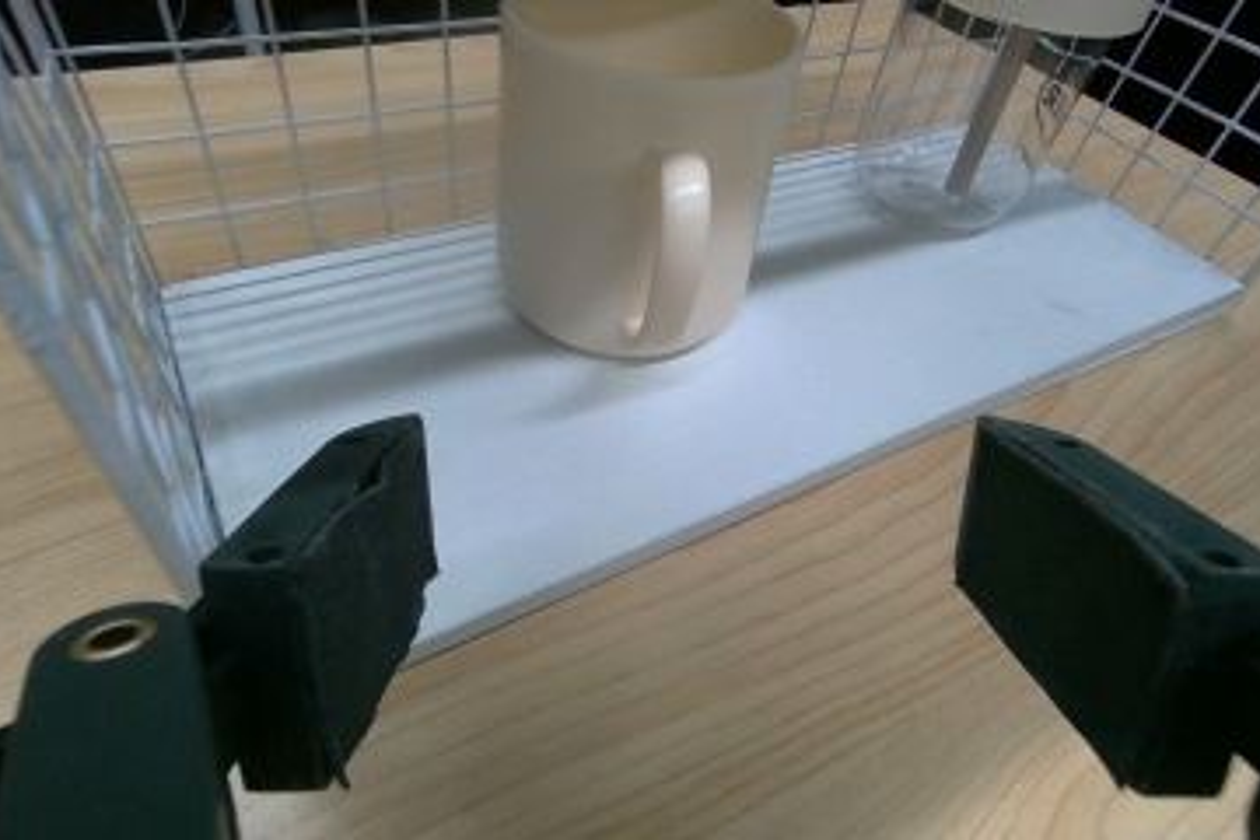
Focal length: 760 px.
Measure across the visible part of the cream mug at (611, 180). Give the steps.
True span ≈ 7.6 cm
Edge pixels: (498, 180), (768, 180)
Span in the image = 768 - 498 = 270 px
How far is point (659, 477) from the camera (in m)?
0.213
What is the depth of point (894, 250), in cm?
30.4
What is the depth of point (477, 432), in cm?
21.6
